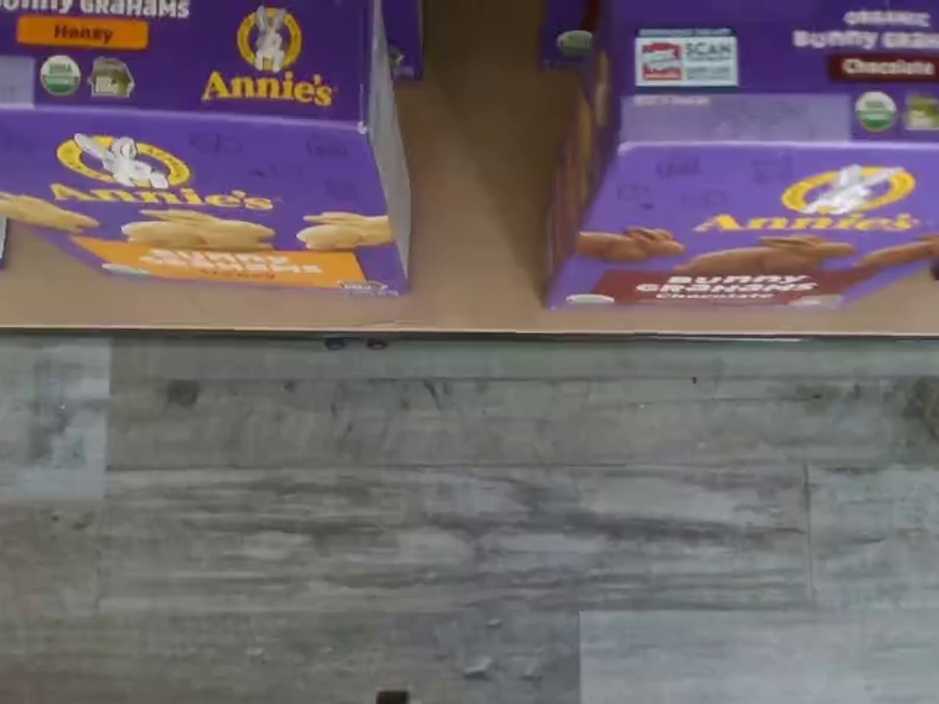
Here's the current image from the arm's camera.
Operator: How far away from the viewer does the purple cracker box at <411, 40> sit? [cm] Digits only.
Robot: 39.3
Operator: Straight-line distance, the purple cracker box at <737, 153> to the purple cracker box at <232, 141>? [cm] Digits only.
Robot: 12.8
